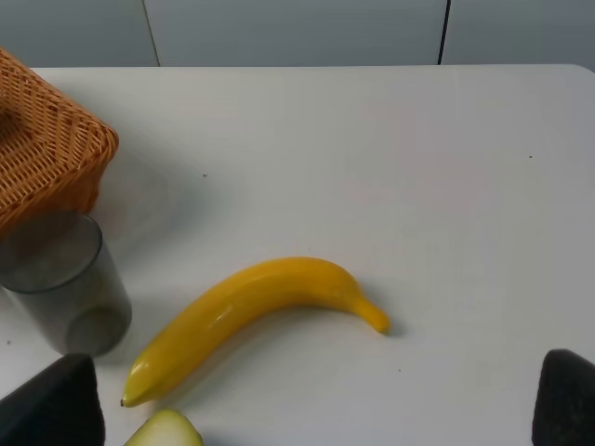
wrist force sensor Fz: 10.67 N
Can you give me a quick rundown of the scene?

A white tabletop holds a toy-looking banana, with a grey translucent cup and part of a brown woven basket to the left. A yellow-green rounded item is partly cut off at the bottom edge. Black gripper fingers show in the lower corners, and there are grey panels behind the table.

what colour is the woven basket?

Orange-brown

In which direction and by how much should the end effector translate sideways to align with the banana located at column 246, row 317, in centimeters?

3.3 centimeters left.

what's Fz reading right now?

10.67 N

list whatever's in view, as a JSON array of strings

["banana", "grey translucent cup", "brown woven basket", "yellow-green rounded object", "white tabletop", "grey panels", "black gripper fingers"]

